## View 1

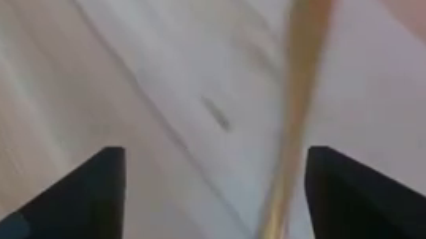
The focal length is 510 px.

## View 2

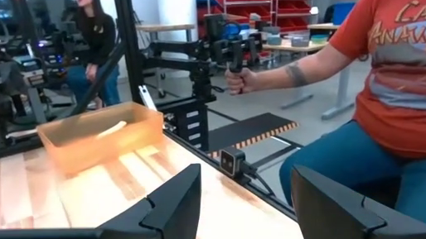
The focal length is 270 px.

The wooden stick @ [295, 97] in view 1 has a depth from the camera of 183 millimetres.
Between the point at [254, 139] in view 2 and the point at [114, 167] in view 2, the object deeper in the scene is the point at [254, 139] in view 2.
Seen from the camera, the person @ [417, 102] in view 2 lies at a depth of 617 millimetres.
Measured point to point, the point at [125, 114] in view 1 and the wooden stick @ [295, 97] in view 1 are 59 millimetres apart.
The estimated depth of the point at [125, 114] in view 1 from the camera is 175 millimetres.
